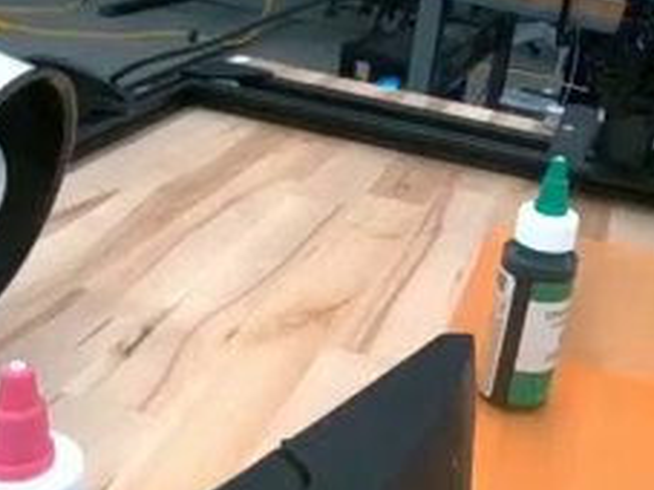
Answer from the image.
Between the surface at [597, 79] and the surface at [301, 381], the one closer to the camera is the surface at [301, 381].
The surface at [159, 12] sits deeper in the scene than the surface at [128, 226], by 343.1 cm.
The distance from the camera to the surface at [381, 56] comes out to 287.4 cm.
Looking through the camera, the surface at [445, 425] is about 8.5 cm away.
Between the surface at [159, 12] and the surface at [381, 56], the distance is 145.8 cm.
